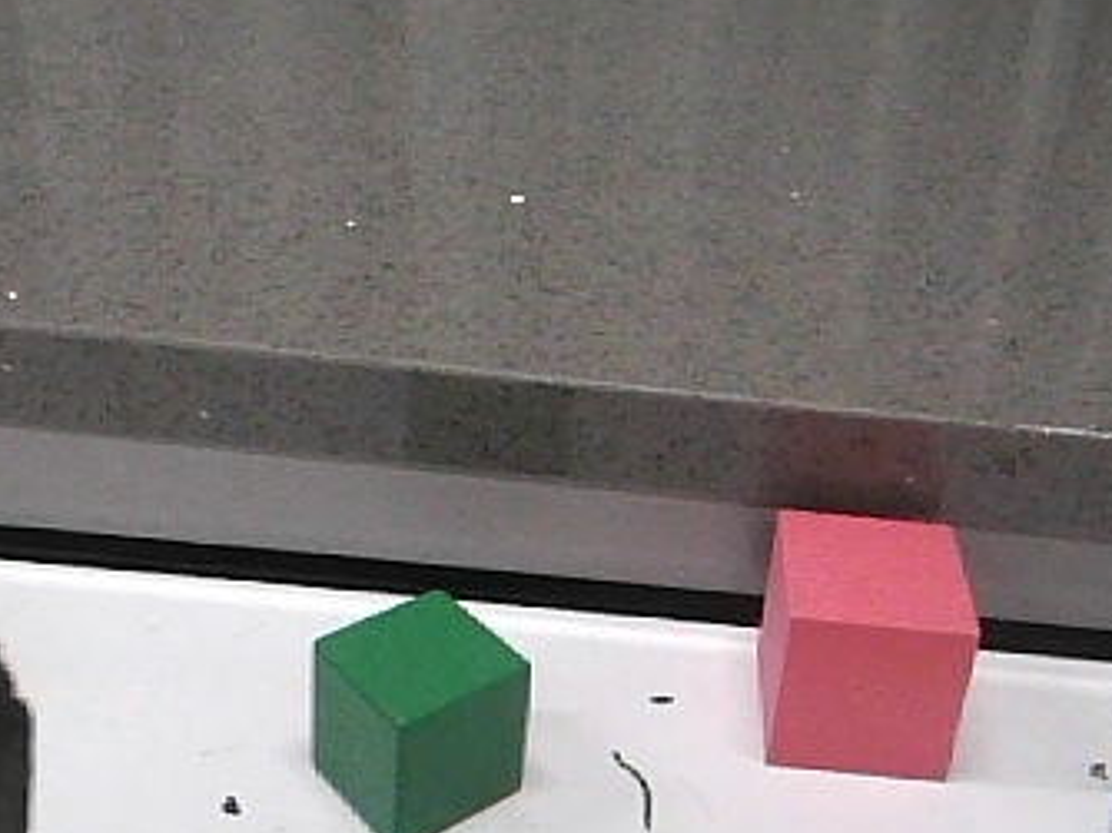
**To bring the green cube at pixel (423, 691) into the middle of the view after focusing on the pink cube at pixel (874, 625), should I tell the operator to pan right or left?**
Left.

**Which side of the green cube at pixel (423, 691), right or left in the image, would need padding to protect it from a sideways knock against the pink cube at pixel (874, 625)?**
Right.

